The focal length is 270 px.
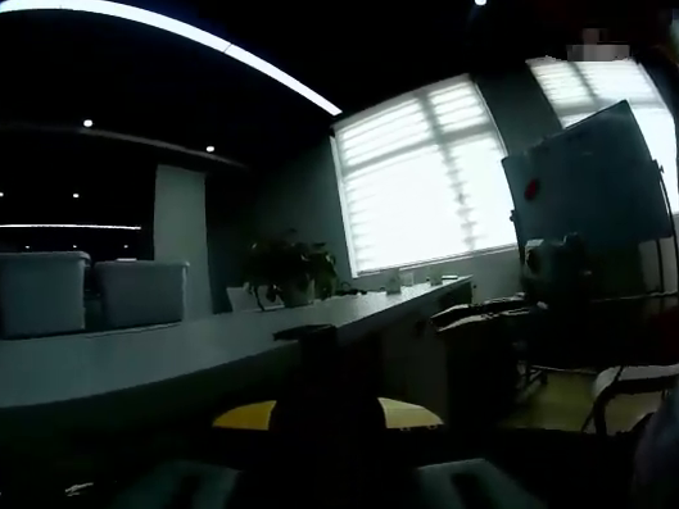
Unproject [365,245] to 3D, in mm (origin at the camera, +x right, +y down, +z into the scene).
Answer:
(243, -86, 2565)

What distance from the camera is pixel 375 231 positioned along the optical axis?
2.511m

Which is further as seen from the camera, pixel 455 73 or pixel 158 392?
pixel 455 73

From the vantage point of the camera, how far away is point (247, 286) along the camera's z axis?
44.93 inches

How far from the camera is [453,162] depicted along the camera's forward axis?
6.897ft

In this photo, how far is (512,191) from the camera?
46.89 inches

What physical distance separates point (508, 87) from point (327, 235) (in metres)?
2.357

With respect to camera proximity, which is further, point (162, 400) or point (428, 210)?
point (428, 210)

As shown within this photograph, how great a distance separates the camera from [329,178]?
278.7 cm

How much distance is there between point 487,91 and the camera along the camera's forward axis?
1878 mm

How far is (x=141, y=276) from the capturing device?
0.806 m

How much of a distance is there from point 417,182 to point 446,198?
0.295m

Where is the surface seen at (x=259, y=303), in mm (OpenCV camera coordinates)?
(-314, 191, 1029)

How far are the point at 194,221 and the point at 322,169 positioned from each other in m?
1.731

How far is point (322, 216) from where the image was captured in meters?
2.809

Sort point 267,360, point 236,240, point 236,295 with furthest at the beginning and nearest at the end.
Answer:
1. point 236,240
2. point 236,295
3. point 267,360

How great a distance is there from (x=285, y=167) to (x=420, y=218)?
1.808m

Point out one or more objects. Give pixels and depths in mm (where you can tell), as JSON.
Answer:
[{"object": "fixture", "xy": [322, 350], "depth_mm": 262}, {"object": "whiteboard", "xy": [583, 203]}]
